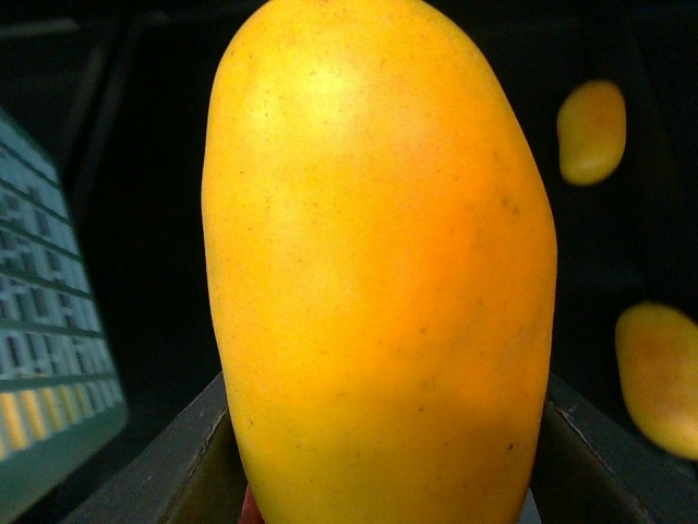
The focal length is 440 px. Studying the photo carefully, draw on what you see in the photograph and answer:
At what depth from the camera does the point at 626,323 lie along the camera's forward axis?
35.2 centimetres

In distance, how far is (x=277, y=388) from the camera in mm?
63

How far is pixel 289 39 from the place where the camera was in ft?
0.21

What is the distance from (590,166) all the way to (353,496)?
1.455ft

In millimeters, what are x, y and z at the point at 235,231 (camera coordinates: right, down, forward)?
(-17, -5, 64)

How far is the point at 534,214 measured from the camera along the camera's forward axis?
0.07 m

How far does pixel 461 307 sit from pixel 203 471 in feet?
0.15

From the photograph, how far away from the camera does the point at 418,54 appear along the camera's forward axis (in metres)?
0.06

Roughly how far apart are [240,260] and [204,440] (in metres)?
0.03

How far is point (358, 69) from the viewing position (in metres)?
0.06

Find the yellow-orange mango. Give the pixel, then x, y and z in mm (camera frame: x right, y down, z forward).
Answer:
[376, 262], at (4, -1, 59)

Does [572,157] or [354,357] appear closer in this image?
[354,357]

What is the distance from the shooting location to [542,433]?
0.08 meters

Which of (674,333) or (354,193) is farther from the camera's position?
(674,333)

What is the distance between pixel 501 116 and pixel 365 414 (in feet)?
0.16

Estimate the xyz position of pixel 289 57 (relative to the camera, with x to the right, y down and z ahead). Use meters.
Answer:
(-0.009, -0.030, 0.063)

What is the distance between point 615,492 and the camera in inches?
2.51
